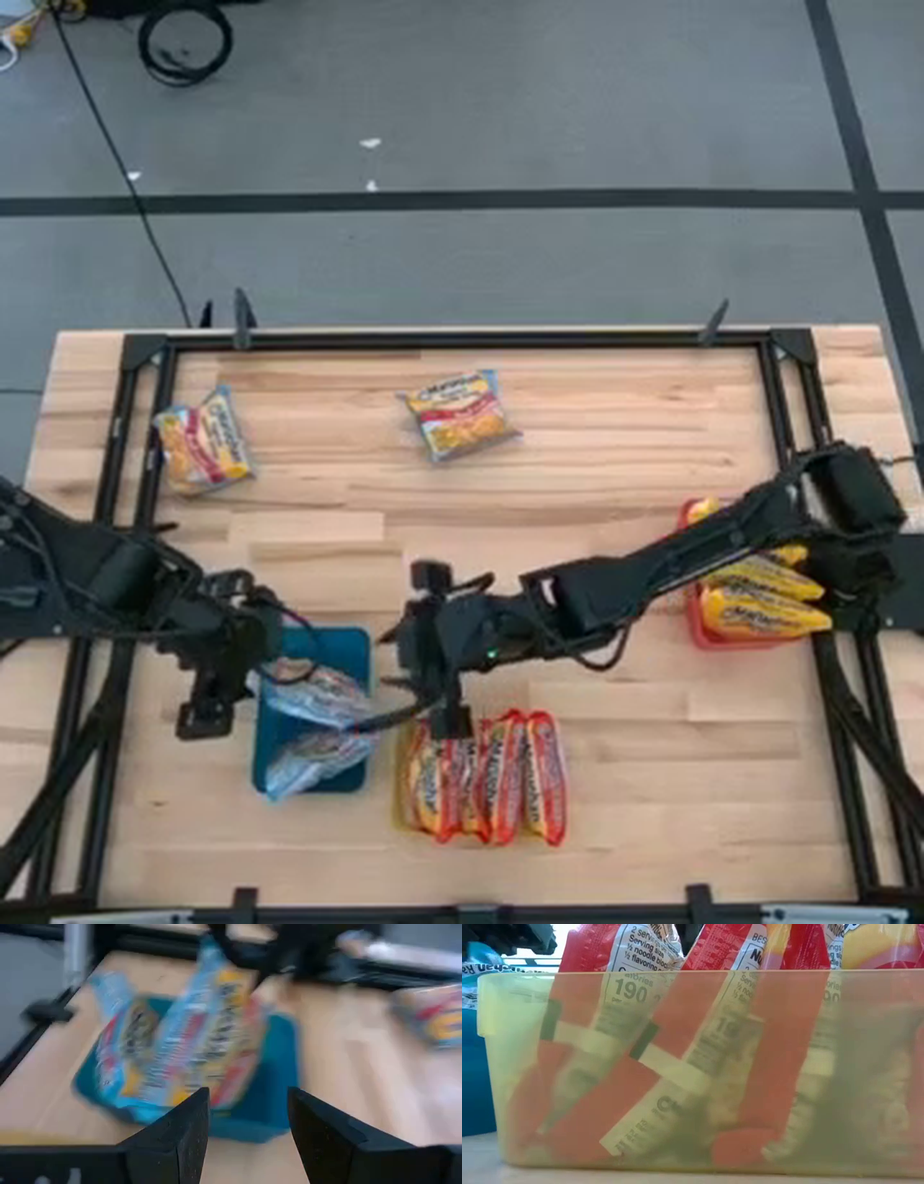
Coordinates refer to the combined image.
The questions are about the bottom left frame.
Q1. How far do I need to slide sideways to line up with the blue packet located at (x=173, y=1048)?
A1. left by 55 millimetres

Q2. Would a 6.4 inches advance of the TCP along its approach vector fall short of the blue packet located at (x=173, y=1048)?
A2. no

